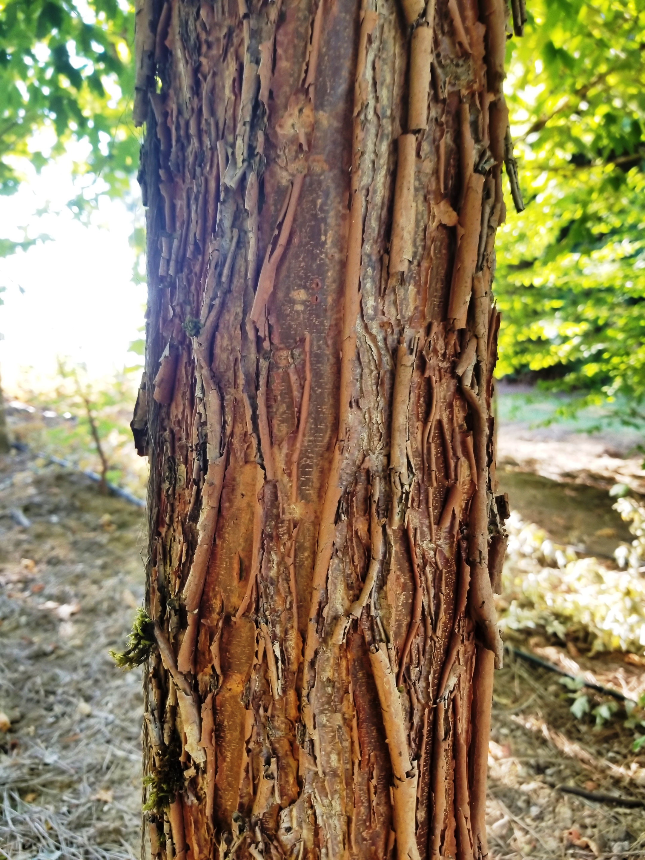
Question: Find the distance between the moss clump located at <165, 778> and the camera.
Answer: I'd say 35.4 centimetres.

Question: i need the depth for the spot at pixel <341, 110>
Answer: 29.4 centimetres from the camera.

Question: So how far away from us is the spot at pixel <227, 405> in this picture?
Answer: Roughly 31.8 centimetres.

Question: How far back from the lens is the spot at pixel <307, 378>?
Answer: 30.6 centimetres or so.

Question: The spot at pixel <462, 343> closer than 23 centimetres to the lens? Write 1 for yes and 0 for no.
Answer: 0

